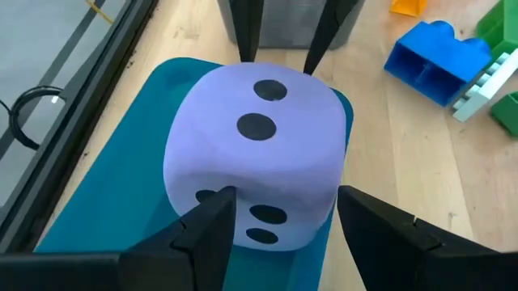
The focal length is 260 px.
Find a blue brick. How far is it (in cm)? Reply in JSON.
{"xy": [435, 61], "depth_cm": 20.1}
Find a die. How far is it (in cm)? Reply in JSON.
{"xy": [256, 140], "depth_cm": 10.3}
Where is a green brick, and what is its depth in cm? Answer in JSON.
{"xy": [504, 109], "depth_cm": 20.1}
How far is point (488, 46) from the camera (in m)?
0.208
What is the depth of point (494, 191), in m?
0.185
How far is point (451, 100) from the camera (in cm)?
21.3
